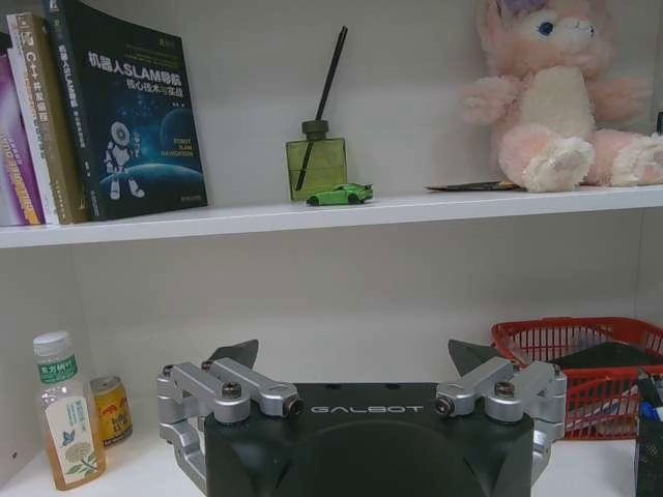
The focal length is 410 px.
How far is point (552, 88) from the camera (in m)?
0.515
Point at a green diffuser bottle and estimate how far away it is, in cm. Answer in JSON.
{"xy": [316, 165], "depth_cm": 61.7}
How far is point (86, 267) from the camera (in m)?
0.709
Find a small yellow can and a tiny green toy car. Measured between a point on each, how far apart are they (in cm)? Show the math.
Small yellow can: pixel (112, 410), depth: about 60.5 cm
Tiny green toy car: pixel (340, 195), depth: about 47.6 cm
Offset in the image plane: about 45.4 cm
Depth offset = 60.5 - 47.6 = 12.9 cm
Distance = sqrt(offset in the image plane^2 + depth offset^2) = sqrt(45.4^2 + 12.9^2) = 47.2 cm
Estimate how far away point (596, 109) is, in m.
0.536
